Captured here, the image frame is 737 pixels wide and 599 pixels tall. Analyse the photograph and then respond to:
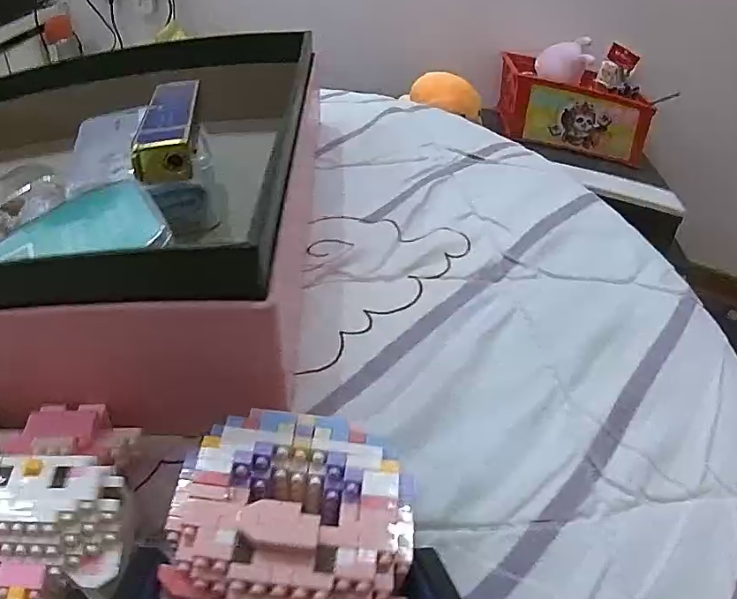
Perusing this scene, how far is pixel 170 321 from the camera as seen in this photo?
0.370 ft

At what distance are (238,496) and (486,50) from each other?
4.417 feet

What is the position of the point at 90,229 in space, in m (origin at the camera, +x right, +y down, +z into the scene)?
(-0.080, -0.024, 0.146)

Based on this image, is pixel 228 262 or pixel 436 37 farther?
pixel 436 37

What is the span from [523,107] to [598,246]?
3.242ft

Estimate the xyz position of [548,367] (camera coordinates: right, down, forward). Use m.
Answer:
(0.057, 0.019, 0.165)

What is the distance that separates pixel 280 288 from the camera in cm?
12.1

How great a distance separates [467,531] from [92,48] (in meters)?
1.526

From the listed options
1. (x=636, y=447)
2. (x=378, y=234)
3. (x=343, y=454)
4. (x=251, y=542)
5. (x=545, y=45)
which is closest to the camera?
(x=251, y=542)

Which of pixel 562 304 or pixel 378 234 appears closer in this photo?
pixel 562 304

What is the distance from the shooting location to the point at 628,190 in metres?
1.027

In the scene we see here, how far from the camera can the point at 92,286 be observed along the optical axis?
10.8 cm

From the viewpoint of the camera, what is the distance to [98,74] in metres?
0.286

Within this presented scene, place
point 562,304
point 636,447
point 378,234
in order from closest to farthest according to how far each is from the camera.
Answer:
point 636,447
point 562,304
point 378,234

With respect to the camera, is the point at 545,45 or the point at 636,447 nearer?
the point at 636,447

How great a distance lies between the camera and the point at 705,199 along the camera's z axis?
136.4 centimetres

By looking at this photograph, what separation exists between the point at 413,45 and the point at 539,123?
36.3 cm

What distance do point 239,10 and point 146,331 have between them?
4.364 feet

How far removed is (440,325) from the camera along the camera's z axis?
17.7cm

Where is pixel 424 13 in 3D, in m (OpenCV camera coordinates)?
(0.157, -0.697, 1.184)

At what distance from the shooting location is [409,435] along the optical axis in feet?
0.465

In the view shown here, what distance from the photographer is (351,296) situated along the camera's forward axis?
0.186 meters

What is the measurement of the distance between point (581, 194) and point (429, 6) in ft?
3.677
